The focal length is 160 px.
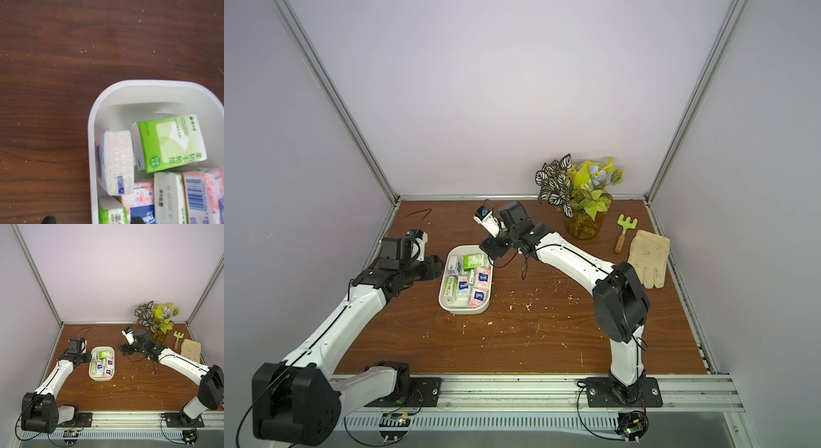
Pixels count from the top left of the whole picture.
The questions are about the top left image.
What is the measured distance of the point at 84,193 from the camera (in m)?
0.192

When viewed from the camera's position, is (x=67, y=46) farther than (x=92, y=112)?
Yes

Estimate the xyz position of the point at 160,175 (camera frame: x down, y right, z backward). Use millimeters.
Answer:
(68, 55, -180)

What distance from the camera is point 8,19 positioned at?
219mm

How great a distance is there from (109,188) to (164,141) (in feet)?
0.262

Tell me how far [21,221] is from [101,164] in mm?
124

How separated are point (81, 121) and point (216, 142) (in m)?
0.167

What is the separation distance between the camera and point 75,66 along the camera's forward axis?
0.754 feet

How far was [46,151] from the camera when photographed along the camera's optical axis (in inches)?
7.55

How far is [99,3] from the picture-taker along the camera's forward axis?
0.265 meters

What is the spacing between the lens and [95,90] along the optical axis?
229mm

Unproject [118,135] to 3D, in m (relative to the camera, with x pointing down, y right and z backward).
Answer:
(0.021, 0.006, -0.142)

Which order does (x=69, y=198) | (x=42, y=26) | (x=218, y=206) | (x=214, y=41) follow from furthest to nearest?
(x=214, y=41)
(x=42, y=26)
(x=69, y=198)
(x=218, y=206)

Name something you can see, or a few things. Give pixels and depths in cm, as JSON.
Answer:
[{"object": "pale packet", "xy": [115, 162], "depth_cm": 13.5}, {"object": "green packet", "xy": [171, 143], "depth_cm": 17.8}]

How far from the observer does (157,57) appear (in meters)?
0.271

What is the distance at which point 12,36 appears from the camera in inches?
8.47

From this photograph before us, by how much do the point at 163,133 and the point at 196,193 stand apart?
65mm

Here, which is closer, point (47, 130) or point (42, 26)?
point (47, 130)
